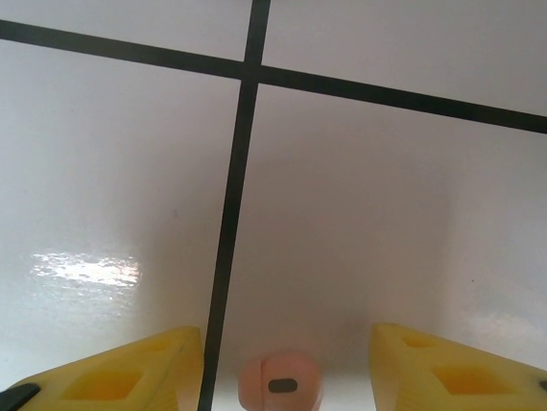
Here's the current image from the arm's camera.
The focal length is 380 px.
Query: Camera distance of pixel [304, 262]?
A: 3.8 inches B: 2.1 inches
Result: A
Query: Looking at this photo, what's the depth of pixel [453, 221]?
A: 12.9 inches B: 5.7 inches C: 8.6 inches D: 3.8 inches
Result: D
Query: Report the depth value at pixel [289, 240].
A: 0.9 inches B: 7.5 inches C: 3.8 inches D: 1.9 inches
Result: C
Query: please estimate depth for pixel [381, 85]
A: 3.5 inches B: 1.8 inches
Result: A
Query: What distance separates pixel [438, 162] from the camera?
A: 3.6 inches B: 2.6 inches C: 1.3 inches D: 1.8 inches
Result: A
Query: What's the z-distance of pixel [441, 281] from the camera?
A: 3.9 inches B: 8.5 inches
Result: A
